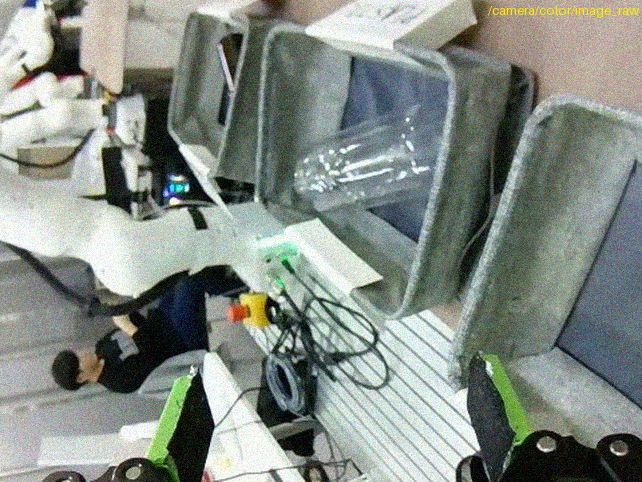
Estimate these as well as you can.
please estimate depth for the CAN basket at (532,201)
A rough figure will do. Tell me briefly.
The camera sees the CAN basket at (532,201) at a depth of 303 mm.

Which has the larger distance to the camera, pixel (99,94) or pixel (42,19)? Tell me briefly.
Between pixel (99,94) and pixel (42,19), the more distant from the lens is pixel (99,94).

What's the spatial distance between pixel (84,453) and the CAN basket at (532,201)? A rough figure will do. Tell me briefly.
The distance of pixel (84,453) from the CAN basket at (532,201) is about 938 mm.

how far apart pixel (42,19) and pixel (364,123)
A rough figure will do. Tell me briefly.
Pixel (42,19) and pixel (364,123) sit about 1683 mm from each other.

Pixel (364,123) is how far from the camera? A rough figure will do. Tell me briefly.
The estimated depth of pixel (364,123) from the camera is 529 mm.

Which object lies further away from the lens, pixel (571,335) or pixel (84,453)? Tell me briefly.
When pixel (571,335) and pixel (84,453) are compared by camera distance, the farther is pixel (84,453).

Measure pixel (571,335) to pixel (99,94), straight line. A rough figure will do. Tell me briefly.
Pixel (99,94) lies at a distance from pixel (571,335) of about 1965 mm.

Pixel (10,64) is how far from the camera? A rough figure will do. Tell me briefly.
The z-distance from the camera to pixel (10,64) is 1616 mm.

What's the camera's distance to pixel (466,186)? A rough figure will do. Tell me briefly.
From the lens, pixel (466,186) is about 353 mm away.

